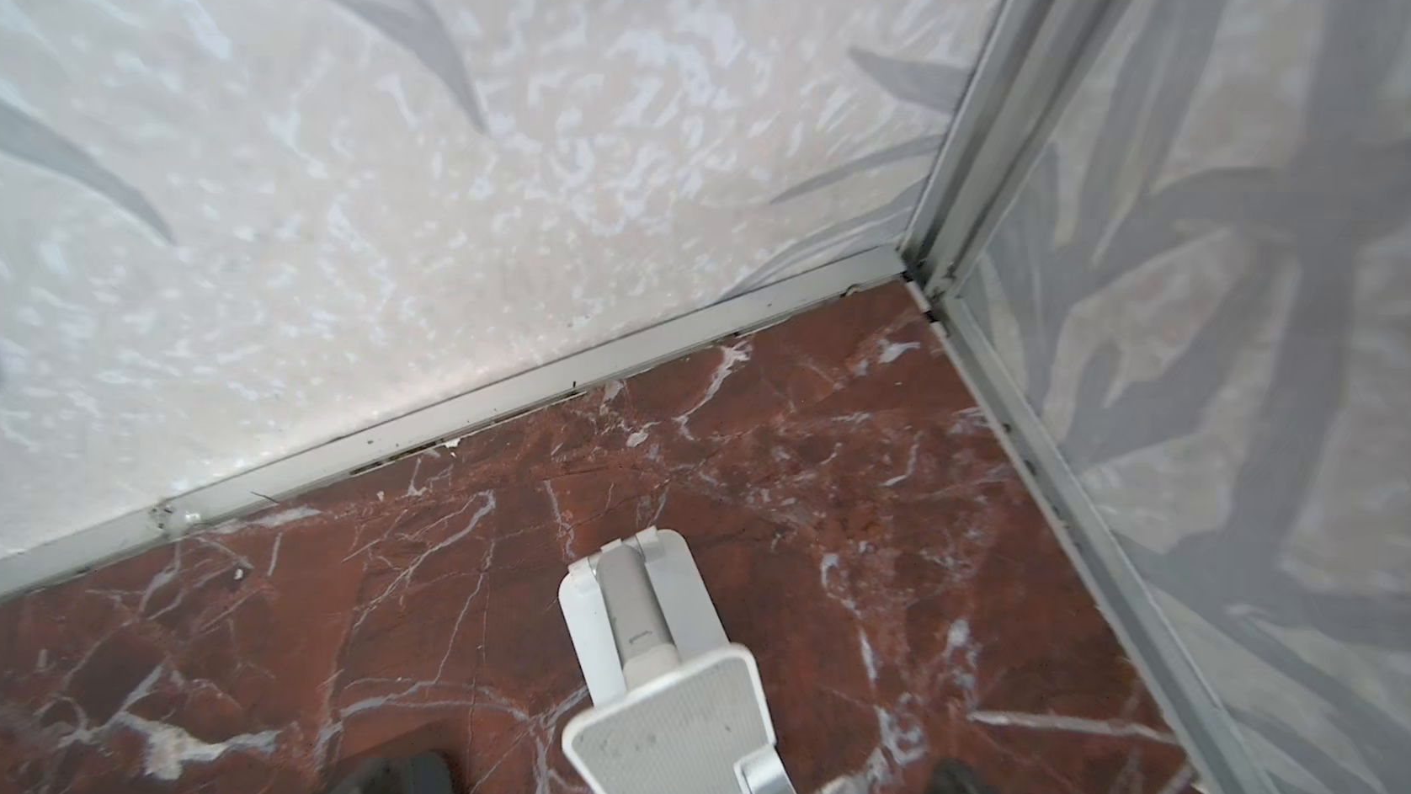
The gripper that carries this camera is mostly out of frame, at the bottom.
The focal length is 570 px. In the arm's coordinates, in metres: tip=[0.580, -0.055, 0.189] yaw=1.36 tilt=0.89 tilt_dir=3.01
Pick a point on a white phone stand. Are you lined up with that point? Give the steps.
White phone stand: pixel (671, 738)
Where the gripper would land if it went straight down: (684, 756)
Error right in the image ≈ -0.004 m
Error up in the image ≈ 0.005 m
Image right, in the arm's axes = (cos(yaw), sin(yaw)) = (cos(1.36), sin(1.36)) = (0.209, 0.978)
Image up, in the arm's axes = (-sin(yaw), cos(yaw)) = (-0.978, 0.209)
Move = error right * image right + error up * image up = -0.004 * (0.209, 0.978) + 0.005 * (-0.978, 0.209) = (-0.006, -0.003) m
Goal = tip + move = (0.580, -0.055) + (-0.006, -0.003) = (0.574, -0.058) m
Length of the move = sqrt((-0.006)^2 + (-0.003)^2) = 0.007 m
Lined up (within 0.02 m)? 0.007 < 0.02, so yes
